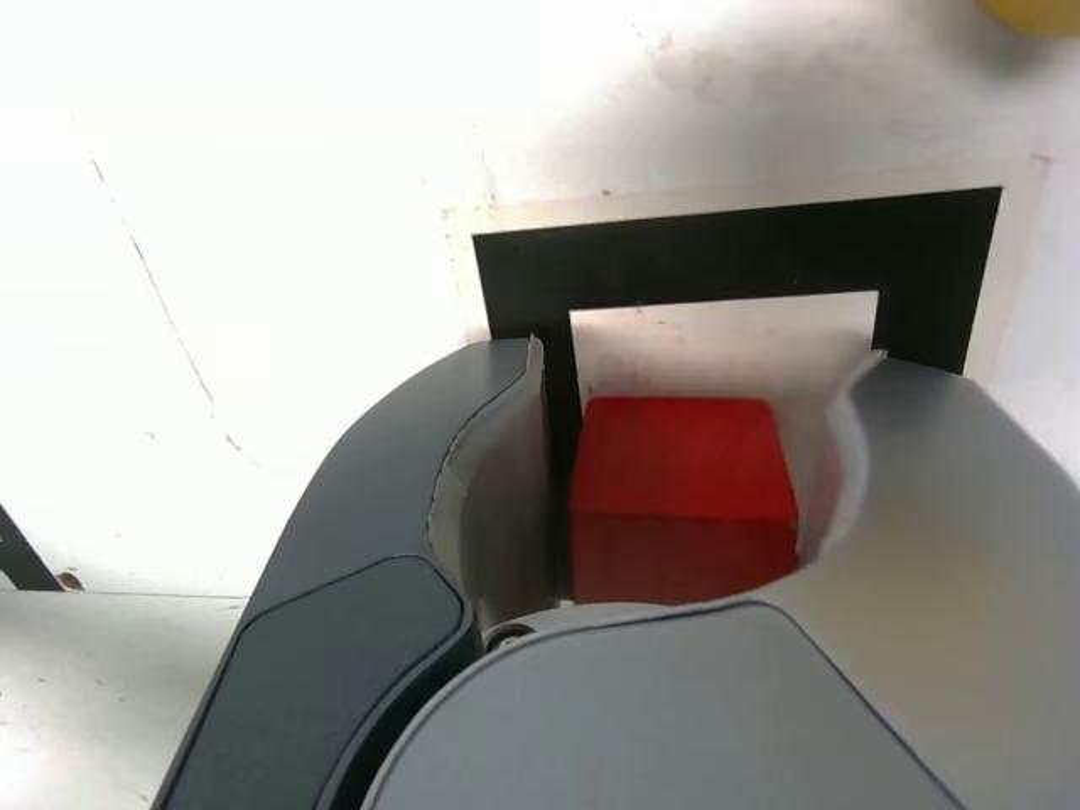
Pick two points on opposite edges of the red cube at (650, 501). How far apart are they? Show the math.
Real span ≈ 3.9 cm
Edges: (571, 501), (793, 501)
Span in pixels = 793 - 571 = 222 px
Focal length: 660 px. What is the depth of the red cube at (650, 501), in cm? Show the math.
Depth = focal length · real span / span in pixels = 660 · 3.9 / 222 = 11.6 cm
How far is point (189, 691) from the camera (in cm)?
24.8
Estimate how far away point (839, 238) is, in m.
0.125
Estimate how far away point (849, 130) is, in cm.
11.5
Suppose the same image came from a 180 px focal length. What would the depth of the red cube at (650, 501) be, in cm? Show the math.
Depth = focal length · real span / span in pixels = 180 · 3.9 / 222 = 3.2 cm
